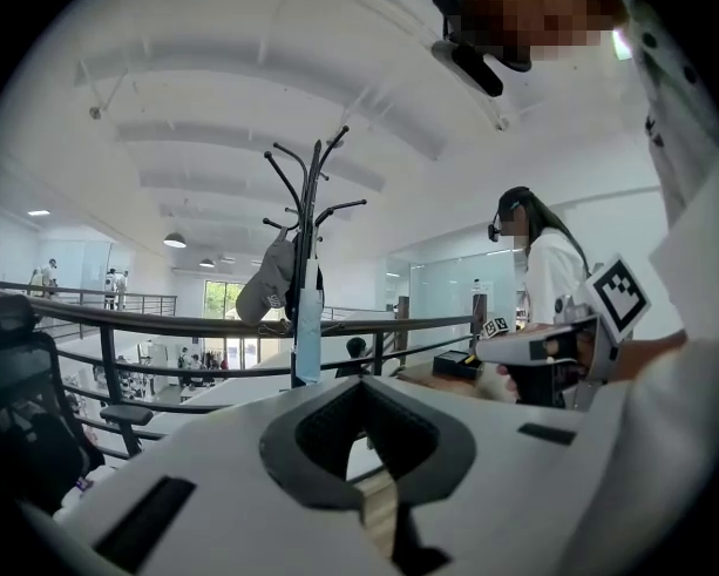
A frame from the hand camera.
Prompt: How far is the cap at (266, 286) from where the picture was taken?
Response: 46.5 cm

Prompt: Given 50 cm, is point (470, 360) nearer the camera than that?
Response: no

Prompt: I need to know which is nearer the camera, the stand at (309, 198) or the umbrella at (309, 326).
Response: the umbrella

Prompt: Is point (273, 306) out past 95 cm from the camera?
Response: no

